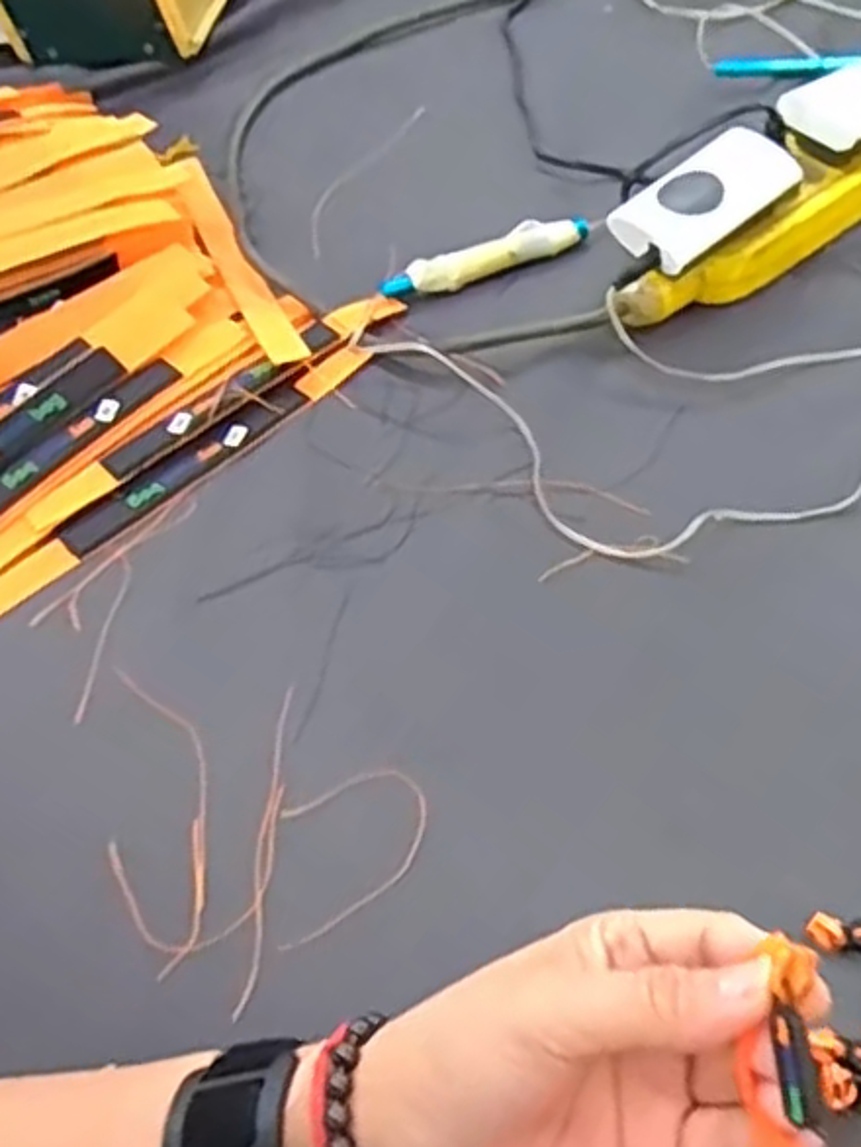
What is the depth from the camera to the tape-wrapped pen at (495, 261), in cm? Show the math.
Opposite edges: (380, 294), (586, 220)
True span across the line of sight ≈ 12.4 cm
Span in the image = √((586 - 380)² + (294 - 220)²) = 219 px
Focal length ≈ 1160 px
Distance from the camera = focal length × true span / span in the image = 1160 × 12.4 / 219 = 65.7 cm
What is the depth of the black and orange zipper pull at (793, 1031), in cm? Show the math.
Opposite edges: (789, 938), (800, 1131)
True span across the line of sight ≈ 4.6 cm
Span in the image = √((800 - 789)² + (1131 - 938)²) = 193 px
Distance from the camera = focal length × true span / span in the image = 1160 × 4.6 / 193 = 27.6 cm
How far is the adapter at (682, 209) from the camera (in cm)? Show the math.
Opposite edges: (630, 254), (778, 144)
True span across the line of sight ≈ 9.6 cm
Span in the image = √((778 - 630)² + (254 - 144)²) = 184 px
Distance from the camera = focal length × true span / span in the image = 1160 × 9.6 / 184 = 60.5 cm
